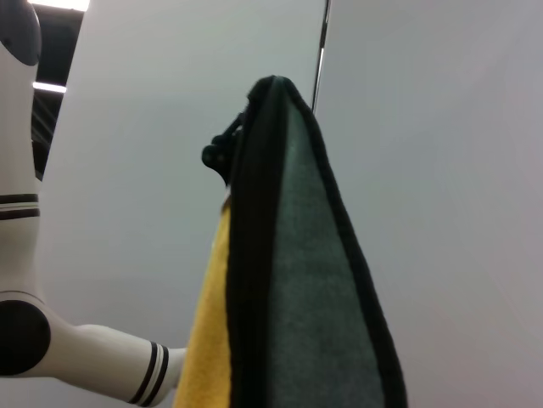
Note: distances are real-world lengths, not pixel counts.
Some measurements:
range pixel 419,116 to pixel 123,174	46 cm.
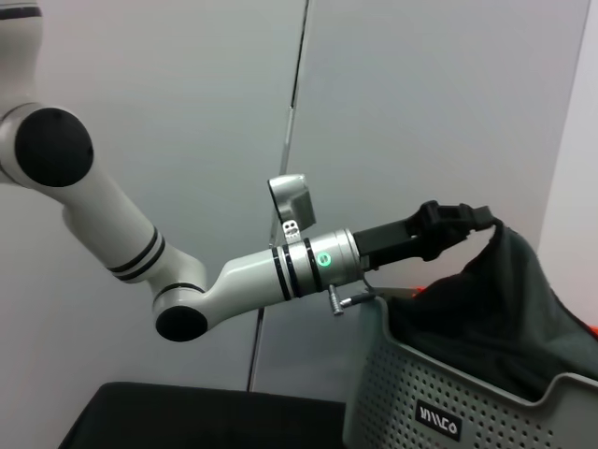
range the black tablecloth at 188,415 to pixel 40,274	26 cm.
